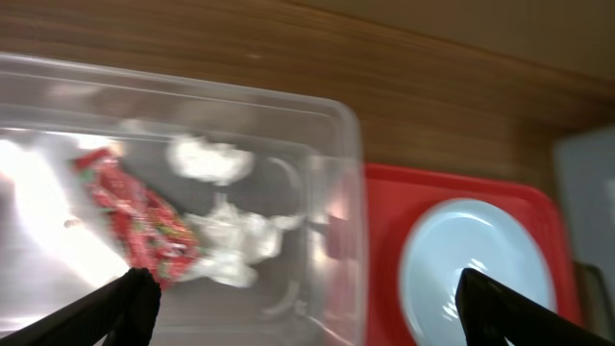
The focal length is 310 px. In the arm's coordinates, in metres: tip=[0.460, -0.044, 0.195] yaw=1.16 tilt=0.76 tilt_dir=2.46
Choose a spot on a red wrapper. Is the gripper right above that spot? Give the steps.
Red wrapper: pixel (152, 232)
Going straight down, the gripper lands at: (255, 270)
Error right in the image ≈ -0.082 m
Error up in the image ≈ 0.028 m
Image right, in the arm's axes = (cos(yaw), sin(yaw)) = (cos(1.16), sin(1.16)) = (0.399, 0.917)
Image up, in the arm's axes = (-sin(yaw), cos(yaw)) = (-0.917, 0.399)
Move = error right * image right + error up * image up = -0.082 * (0.399, 0.917) + 0.028 * (-0.917, 0.399) = (-0.058, -0.064) m
Target = tip + move = (0.460, -0.044) + (-0.058, -0.064) = (0.402, -0.108) m
Distance to move = sqrt((-0.058)^2 + (-0.064)^2) = 0.086 m
Lined up (within 0.02 m)? 0.086 >= 0.02, so no
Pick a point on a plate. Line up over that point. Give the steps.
Plate: pixel (466, 234)
Going straight down, the gripper lands at: (255, 270)
Error right in the image ≈ 0.237 m
Error up in the image ≈ 0.037 m
Image right, in the arm's axes = (cos(yaw), sin(yaw)) = (cos(1.16), sin(1.16)) = (0.399, 0.917)
Image up, in the arm's axes = (-sin(yaw), cos(yaw)) = (-0.917, 0.399)
Move = error right * image right + error up * image up = 0.237 * (0.399, 0.917) + 0.037 * (-0.917, 0.399) = (0.061, 0.232) m
Target = tip + move = (0.460, -0.044) + (0.061, 0.232) = (0.521, 0.188) m
Distance to move = sqrt(0.061^2 + 0.232^2) = 0.240 m
Lined up already (within 0.02 m)? 0.240 >= 0.02, so no
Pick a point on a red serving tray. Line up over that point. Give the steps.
Red serving tray: pixel (406, 190)
Going straight down, the gripper lands at: (255, 270)
Error right in the image ≈ 0.166 m
Error up in the image ≈ 0.083 m
Image right, in the arm's axes = (cos(yaw), sin(yaw)) = (cos(1.16), sin(1.16)) = (0.399, 0.917)
Image up, in the arm's axes = (-sin(yaw), cos(yaw)) = (-0.917, 0.399)
Move = error right * image right + error up * image up = 0.166 * (0.399, 0.917) + 0.083 * (-0.917, 0.399) = (-0.010, 0.185) m
Target = tip + move = (0.460, -0.044) + (-0.010, 0.185) = (0.450, 0.141) m
Distance to move = sqrt((-0.010)^2 + 0.185^2) = 0.185 m
Lined up already (within 0.02 m)? 0.185 >= 0.02, so no
